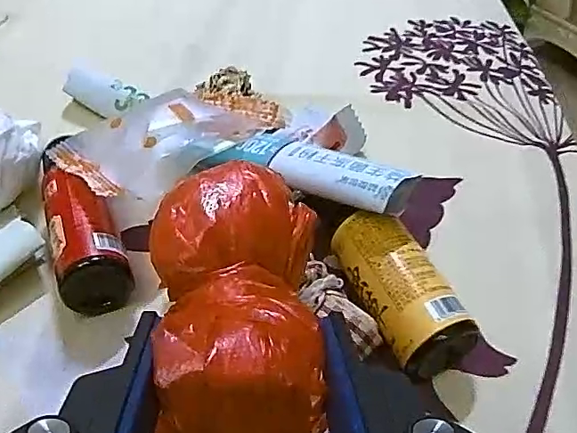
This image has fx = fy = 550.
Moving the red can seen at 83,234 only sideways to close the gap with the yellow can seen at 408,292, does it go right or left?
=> right
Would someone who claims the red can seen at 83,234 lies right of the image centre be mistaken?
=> yes
